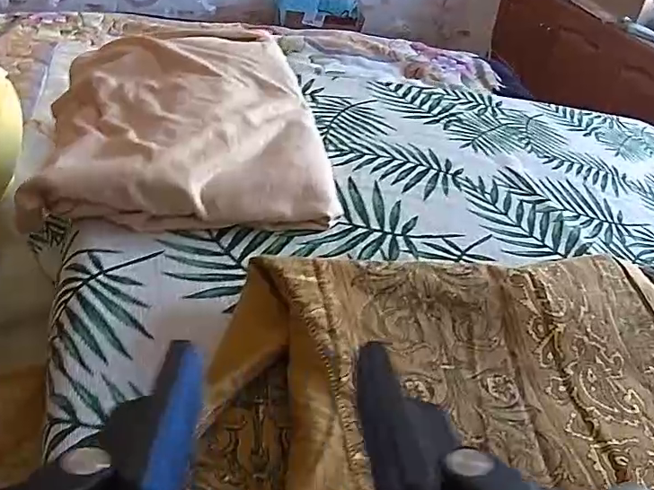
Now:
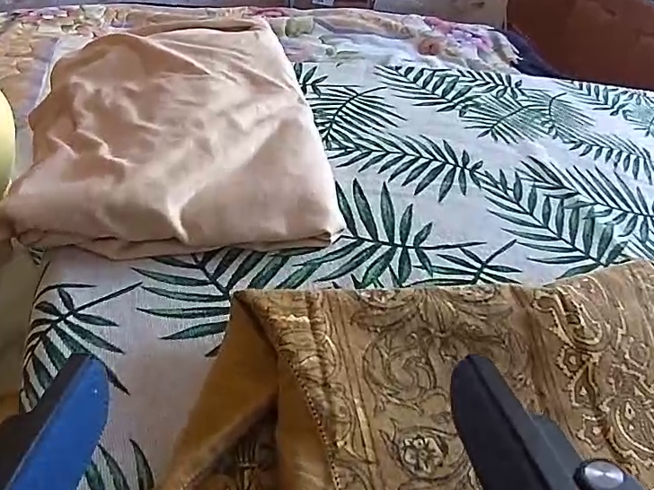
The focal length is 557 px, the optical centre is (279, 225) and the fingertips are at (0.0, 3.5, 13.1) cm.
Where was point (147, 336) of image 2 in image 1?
[170, 295]
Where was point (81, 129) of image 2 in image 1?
[107, 117]
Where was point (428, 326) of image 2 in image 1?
[416, 291]
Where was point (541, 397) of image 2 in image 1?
[513, 356]
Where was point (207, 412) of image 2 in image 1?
[228, 353]
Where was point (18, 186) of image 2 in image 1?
[51, 162]
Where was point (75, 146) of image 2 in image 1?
[103, 131]
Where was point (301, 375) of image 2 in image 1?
[310, 322]
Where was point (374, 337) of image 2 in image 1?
[371, 298]
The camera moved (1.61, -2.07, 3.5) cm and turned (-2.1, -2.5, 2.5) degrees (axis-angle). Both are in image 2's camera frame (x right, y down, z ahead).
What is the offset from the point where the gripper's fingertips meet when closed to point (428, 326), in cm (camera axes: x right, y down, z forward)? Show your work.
Same point in image 1: (416, 291)
Lens distortion: small
Corrected for the turn = (416, 291) rotated by (2.1, 2.5, -2.5) degrees = (444, 264)
Disparity in y = 264 - 326 = -62 px
Pixels from centre = 264 - 225 = 39 px
Depth = (focal length × move down - pixels from centre × move ahead) / disparity = (557 × (-2.07) - 39 × 3.5) / (-62) = (-1152.99 - 136.5) / (-62) = -1289.49 / (-62) = 20.8 cm
Right of the camera ≈ 5.7 cm
Down from the camera ≈ 3.9 cm
Offset = (right, down, depth) - fingertips = (5.7, 3.9, 20.8) - (0.0, 3.5, 13.1) = (5.7, 0.4, 7.7) cm
Would the fingertips close on that exact spot? no
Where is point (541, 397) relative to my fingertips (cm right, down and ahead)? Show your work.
Same point in image 1: (513, 356)
Lens distortion: too large to triangulate
Depth ≈ 19.3 cm
Right of the camera ≈ 10.2 cm
Down from the camera ≈ 6.7 cm
Offset = (right, down, depth) - fingertips = (10.2, 6.7, 19.3) - (0.0, 3.5, 13.1) = (10.2, 3.2, 6.2) cm
Would the fingertips close on that exact spot? no
